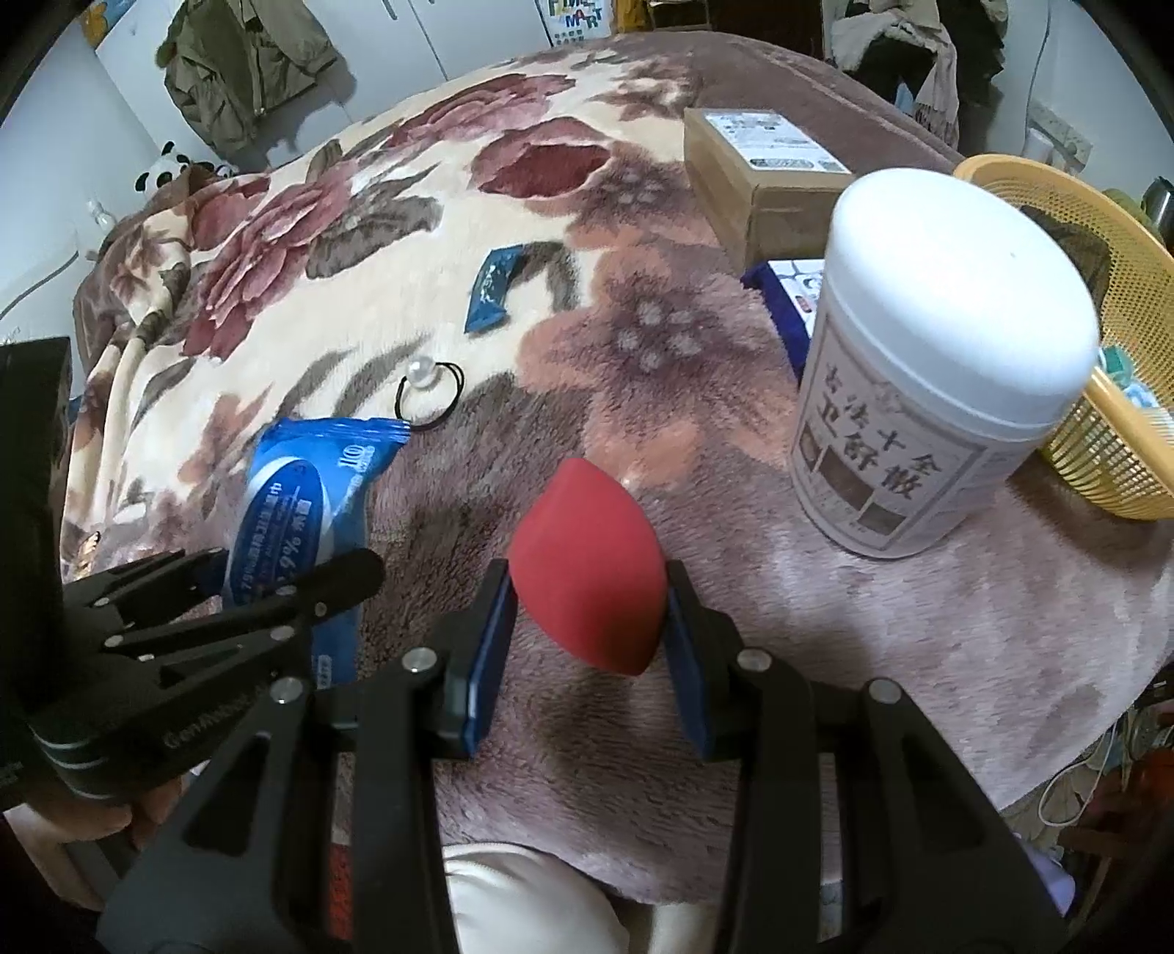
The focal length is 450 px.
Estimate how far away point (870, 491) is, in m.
0.138
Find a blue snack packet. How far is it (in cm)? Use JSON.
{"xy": [312, 472], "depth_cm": 15.0}
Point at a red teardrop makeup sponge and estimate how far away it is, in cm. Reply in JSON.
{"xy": [585, 555], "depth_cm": 10.0}
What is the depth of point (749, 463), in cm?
21.2
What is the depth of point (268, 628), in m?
0.091
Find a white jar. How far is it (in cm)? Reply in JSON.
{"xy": [955, 339], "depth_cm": 7.7}
